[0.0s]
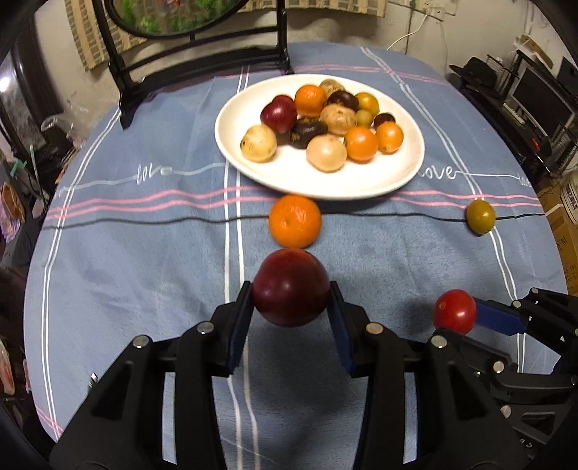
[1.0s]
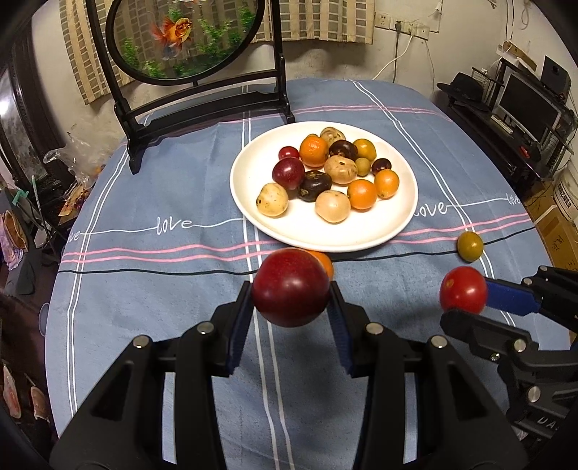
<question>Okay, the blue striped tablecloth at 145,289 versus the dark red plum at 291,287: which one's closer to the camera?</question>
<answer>the dark red plum</answer>
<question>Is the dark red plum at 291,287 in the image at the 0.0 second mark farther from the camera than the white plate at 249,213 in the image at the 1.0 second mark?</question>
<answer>no</answer>
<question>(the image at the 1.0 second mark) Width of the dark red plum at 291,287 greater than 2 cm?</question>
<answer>yes</answer>
